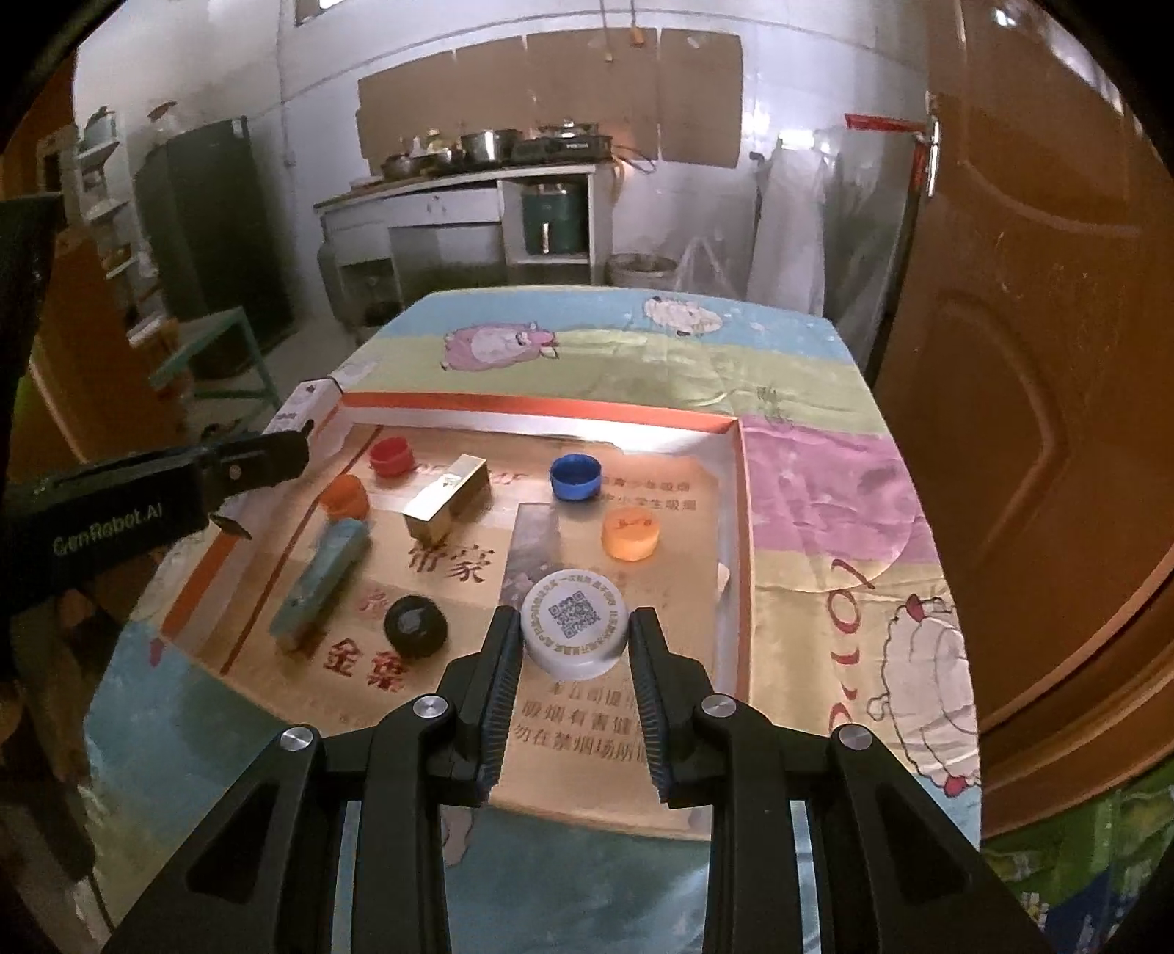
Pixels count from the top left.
### Any idea how far the white QR-code cap located at (572, 614) is from the cartoon sheep cloth located at (483, 346)?
a) 0.764m b) 0.174m c) 0.364m
c

### I'd like to know the width of the white QR-code cap located at (572, 614).
a) 0.028m b) 0.016m c) 0.009m
a

### Exceeds 0.04m in width: the blue cap located at (577, 475)?
a) No b) Yes
a

### Depth reading at the cartoon sheep cloth located at (483, 346)?
a) 0.419m b) 0.251m c) 0.699m d) 0.151m
a

### Okay, the black round lid located at (413, 624) versus the white QR-code cap located at (572, 614): which one's closer to the camera?
a) the black round lid b) the white QR-code cap
b

